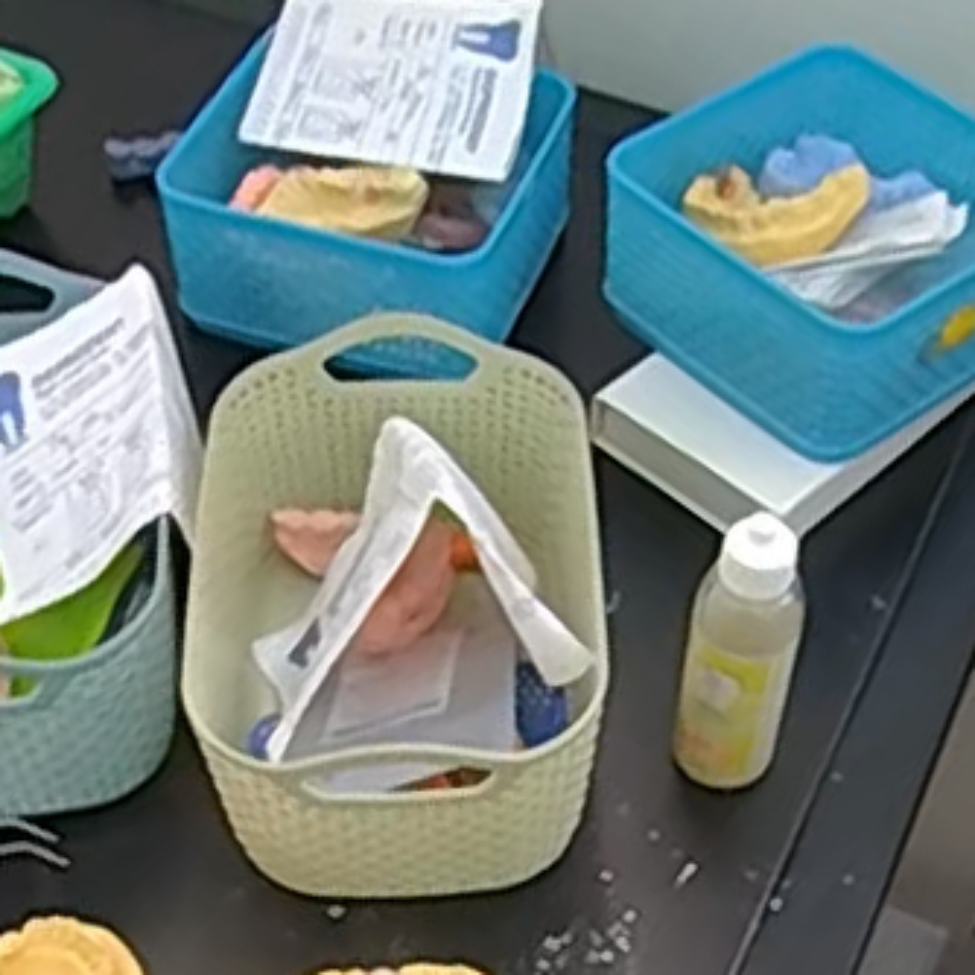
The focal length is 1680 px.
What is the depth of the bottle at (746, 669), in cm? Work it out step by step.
Edges: (771, 514), (709, 790)
True span ~ 8.6 cm
Span in the image = sqrt((771 - 709)**2 + (790 - 514)**2) = 283 px
Depth = focal length * true span / span in the image = 1680 * 8.6 / 283 = 51.1 cm
